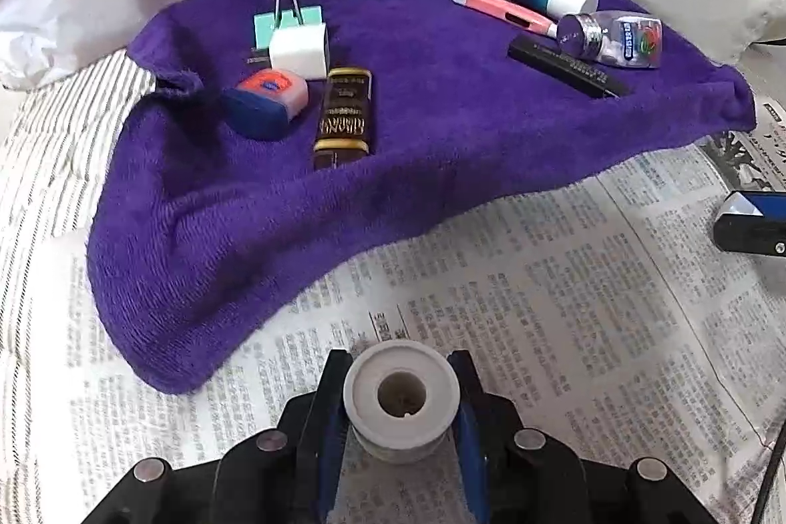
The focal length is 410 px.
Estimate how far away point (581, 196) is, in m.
0.17
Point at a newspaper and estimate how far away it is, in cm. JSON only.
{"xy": [571, 296], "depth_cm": 14.5}
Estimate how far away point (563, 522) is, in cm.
5.5
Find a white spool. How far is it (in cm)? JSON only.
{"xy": [402, 399], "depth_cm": 10.5}
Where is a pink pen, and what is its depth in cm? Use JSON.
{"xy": [501, 10], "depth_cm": 24.1}
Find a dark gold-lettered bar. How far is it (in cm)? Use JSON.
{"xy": [344, 119], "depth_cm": 16.8}
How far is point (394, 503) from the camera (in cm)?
10.7
